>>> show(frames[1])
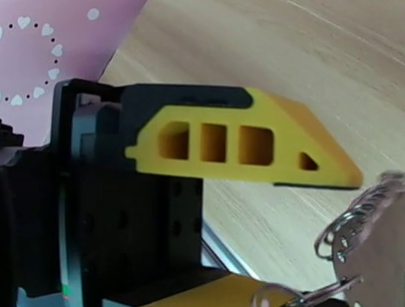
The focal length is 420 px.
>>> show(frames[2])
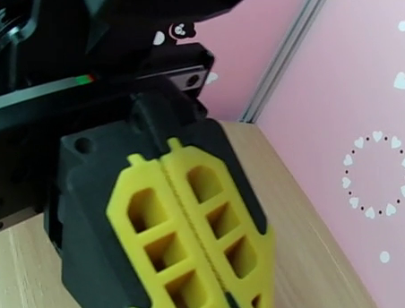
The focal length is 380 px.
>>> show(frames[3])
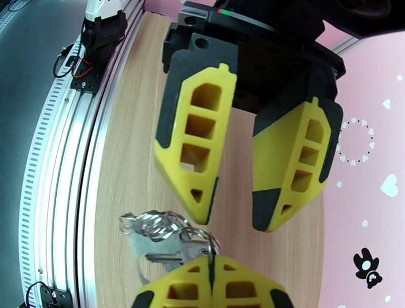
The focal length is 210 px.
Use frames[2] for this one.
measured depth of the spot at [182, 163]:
0.106 meters.
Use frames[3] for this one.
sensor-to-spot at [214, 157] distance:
0.082 meters.
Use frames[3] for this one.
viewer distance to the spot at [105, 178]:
0.365 meters.
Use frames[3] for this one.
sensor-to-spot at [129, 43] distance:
0.464 meters.
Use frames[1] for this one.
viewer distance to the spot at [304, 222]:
0.420 meters.
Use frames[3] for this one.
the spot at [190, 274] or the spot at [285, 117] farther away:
The spot at [285, 117].
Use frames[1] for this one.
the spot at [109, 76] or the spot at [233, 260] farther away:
The spot at [109, 76].
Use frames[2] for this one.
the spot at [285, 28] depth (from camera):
0.904 meters.
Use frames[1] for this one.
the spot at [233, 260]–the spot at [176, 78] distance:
0.267 meters.
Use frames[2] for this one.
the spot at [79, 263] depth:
0.100 meters.
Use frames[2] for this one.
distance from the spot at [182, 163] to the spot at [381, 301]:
0.689 meters.
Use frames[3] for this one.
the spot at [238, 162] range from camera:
0.525 meters.
